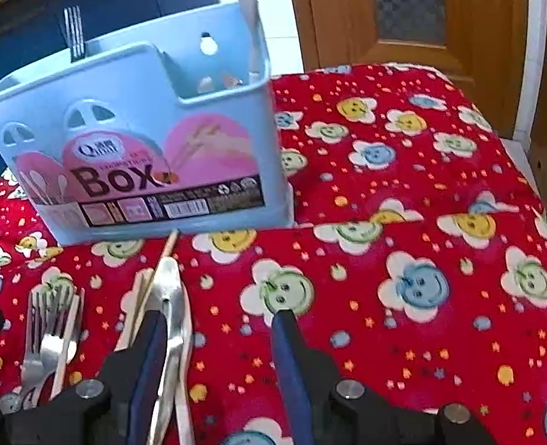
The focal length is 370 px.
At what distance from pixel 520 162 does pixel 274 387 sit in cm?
137.6

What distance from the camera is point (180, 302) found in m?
0.190

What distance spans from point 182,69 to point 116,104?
0.216ft

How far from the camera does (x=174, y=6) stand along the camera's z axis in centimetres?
100.0

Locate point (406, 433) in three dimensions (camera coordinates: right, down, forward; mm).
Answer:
(33, 48, 71)

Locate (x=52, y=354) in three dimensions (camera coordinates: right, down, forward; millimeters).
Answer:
(-130, 80, 181)

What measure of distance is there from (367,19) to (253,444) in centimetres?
135.6

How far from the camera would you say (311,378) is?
0.282ft

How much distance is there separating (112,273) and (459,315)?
0.673 ft

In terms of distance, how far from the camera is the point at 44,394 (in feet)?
0.533

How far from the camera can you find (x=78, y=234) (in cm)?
24.3

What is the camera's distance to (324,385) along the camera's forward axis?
0.274ft

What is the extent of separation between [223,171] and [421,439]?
0.170 m

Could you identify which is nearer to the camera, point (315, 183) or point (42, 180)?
point (42, 180)

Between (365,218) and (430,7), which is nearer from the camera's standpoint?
(365,218)

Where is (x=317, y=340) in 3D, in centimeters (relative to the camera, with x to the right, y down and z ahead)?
(2.3, 5.8, 17.5)

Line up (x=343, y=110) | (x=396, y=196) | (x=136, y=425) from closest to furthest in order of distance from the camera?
(x=136, y=425)
(x=396, y=196)
(x=343, y=110)

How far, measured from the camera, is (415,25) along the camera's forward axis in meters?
1.111

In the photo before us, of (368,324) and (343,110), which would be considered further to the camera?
(343,110)

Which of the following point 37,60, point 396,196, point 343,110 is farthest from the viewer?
point 37,60

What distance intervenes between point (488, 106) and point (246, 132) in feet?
4.484

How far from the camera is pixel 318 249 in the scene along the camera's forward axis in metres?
0.206

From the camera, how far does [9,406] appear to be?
0.512 ft
